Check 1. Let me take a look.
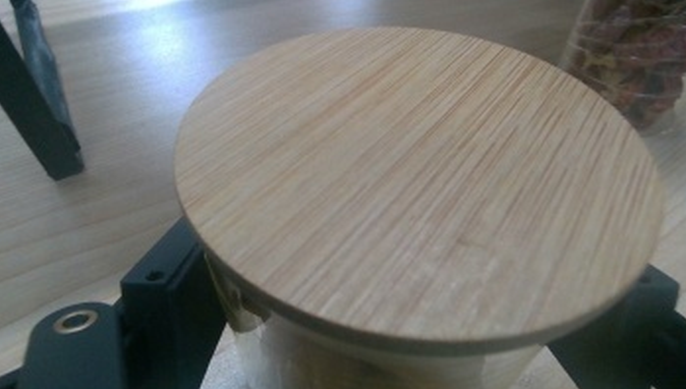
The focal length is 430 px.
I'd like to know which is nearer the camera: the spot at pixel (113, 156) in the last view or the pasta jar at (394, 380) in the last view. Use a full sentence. In the depth comparison of the spot at pixel (113, 156) in the last view and the pasta jar at (394, 380) in the last view, the closer one is the pasta jar at (394, 380) in the last view.
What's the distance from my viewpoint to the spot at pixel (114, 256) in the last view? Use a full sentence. The spot at pixel (114, 256) in the last view appears at a camera distance of 151 mm.
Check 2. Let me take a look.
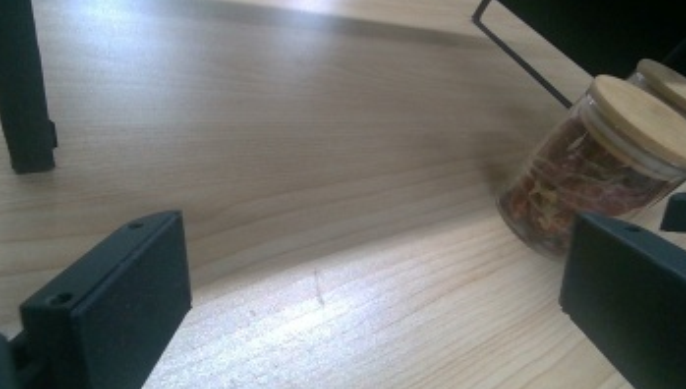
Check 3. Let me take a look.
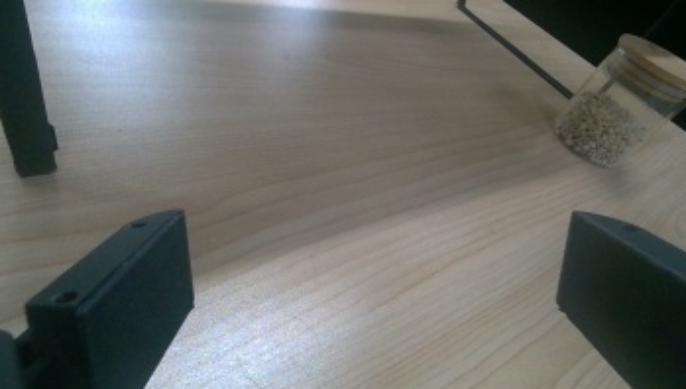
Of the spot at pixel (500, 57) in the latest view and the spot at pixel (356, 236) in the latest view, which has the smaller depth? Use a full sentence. Checking the spot at pixel (500, 57) in the latest view against the spot at pixel (356, 236) in the latest view, the one with less depth is the spot at pixel (356, 236) in the latest view.
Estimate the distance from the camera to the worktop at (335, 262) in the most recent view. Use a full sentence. From the look of it, the worktop at (335, 262) in the most recent view is 139 mm from the camera.
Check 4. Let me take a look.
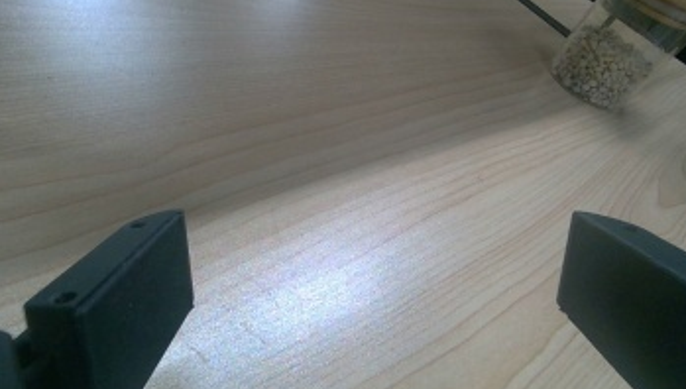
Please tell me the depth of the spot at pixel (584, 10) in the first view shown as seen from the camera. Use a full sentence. The spot at pixel (584, 10) in the first view shown has a depth from the camera of 229 mm.
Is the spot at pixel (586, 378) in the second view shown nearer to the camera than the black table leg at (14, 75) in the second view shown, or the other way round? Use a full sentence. Weighing the black table leg at (14, 75) in the second view shown against the spot at pixel (586, 378) in the second view shown for camera distance, the nearer is the black table leg at (14, 75) in the second view shown.
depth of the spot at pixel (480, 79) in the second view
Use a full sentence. From the look of it, the spot at pixel (480, 79) in the second view is 309 mm from the camera.
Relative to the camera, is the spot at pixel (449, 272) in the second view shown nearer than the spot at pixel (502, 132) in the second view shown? yes
